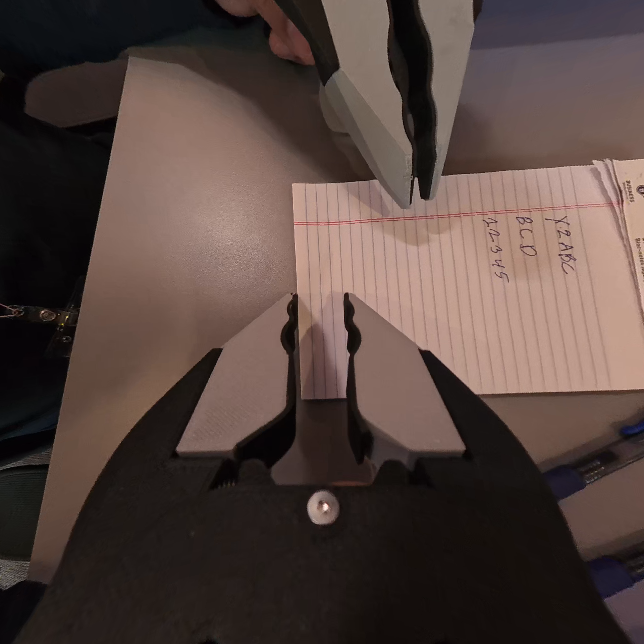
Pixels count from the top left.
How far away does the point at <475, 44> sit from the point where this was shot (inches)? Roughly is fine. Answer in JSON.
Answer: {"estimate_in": 7}
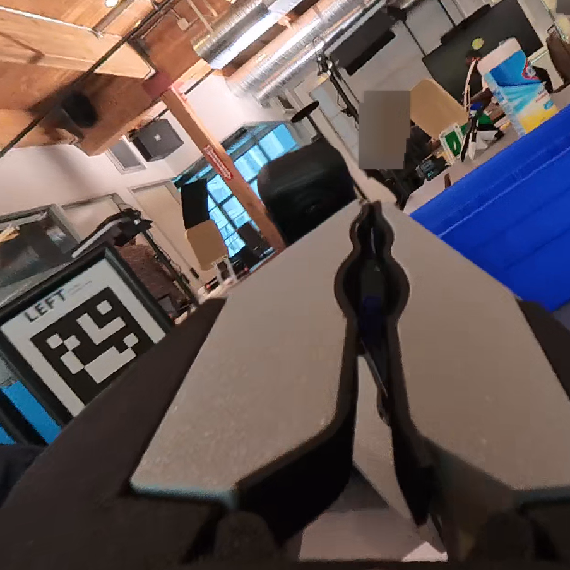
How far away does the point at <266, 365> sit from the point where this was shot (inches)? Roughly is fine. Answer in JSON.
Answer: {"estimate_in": 3}
